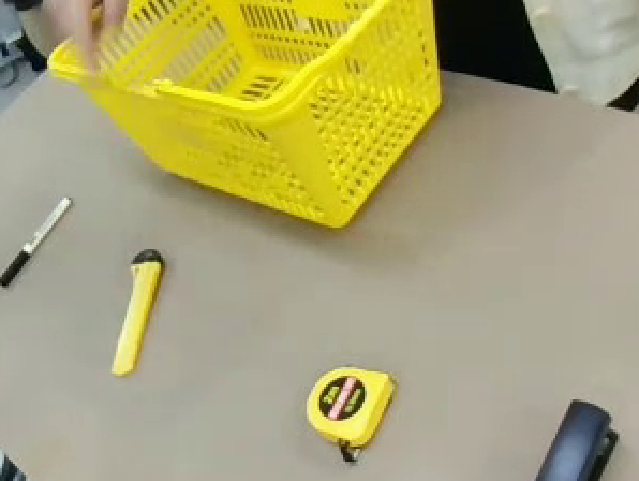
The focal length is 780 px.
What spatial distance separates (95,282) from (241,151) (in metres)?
0.311

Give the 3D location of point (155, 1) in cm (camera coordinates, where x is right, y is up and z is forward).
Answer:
(-17.5, 26.2, 81.1)

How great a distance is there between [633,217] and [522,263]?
0.102 metres

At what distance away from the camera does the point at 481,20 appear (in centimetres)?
76.0

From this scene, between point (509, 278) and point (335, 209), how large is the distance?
17.0 cm

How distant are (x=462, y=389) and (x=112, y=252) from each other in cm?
48.9

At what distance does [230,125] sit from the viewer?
0.647m

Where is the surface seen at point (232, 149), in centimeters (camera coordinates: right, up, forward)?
(-7.7, 8.2, 69.7)

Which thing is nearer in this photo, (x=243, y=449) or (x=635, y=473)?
(x=635, y=473)

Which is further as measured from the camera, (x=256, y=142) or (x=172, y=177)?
(x=172, y=177)

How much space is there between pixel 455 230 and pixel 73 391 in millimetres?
433

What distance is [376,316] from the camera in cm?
68.0

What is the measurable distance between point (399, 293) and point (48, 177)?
62.6cm

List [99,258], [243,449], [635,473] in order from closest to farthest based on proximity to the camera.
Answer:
[635,473] < [243,449] < [99,258]

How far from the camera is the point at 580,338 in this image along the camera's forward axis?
22.65 inches

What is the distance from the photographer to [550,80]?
77.5cm

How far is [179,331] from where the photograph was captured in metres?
0.781

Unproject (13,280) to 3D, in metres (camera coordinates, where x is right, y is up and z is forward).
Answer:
(-0.401, -0.049, 0.975)

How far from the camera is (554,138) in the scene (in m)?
0.708

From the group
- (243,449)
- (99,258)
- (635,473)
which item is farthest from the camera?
(99,258)

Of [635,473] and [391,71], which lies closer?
[635,473]

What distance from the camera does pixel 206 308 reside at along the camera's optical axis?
0.786 meters

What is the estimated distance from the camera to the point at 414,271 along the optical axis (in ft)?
2.271
